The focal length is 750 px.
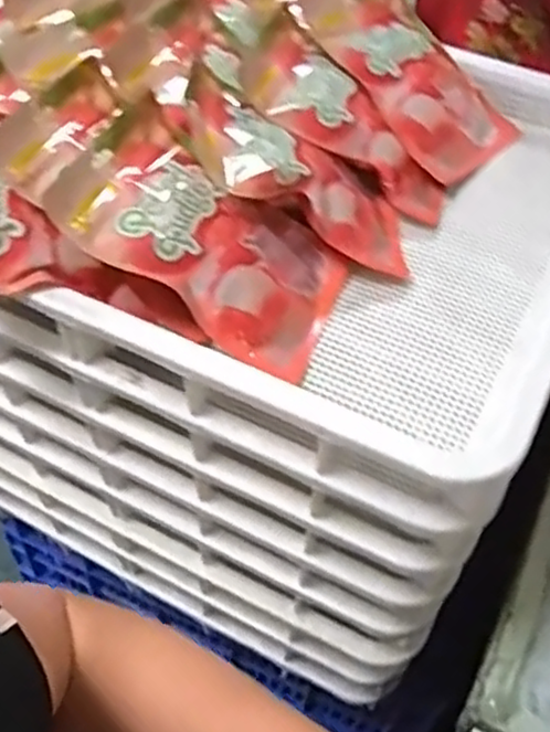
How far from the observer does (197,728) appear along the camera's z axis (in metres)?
0.383

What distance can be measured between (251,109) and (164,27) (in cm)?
10.8

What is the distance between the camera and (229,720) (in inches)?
15.05

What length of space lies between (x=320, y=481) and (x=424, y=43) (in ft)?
1.535

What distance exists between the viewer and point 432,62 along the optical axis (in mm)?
715

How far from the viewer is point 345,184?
0.617 metres

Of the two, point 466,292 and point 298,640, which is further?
point 298,640

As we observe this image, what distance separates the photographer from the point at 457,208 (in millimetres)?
663

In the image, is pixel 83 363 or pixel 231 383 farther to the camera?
pixel 83 363

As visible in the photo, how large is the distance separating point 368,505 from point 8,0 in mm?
545

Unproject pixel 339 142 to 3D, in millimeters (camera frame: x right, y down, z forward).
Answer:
(54, -187, 634)

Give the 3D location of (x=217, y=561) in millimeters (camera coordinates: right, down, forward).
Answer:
(-55, 185, 701)

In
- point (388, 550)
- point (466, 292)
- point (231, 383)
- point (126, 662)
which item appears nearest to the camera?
point (126, 662)

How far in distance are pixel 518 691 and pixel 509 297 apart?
318 mm

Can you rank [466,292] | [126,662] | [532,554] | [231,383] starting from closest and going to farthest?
[126,662]
[231,383]
[466,292]
[532,554]

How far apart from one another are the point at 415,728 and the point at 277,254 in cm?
56.1

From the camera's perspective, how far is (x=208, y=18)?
0.653 meters

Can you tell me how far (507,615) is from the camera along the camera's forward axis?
64.3 centimetres

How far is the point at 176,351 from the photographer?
493 millimetres

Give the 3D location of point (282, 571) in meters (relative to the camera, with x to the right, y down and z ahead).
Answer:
(0.006, 0.178, 0.642)

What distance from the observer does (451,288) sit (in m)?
0.600

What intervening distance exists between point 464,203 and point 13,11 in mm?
432
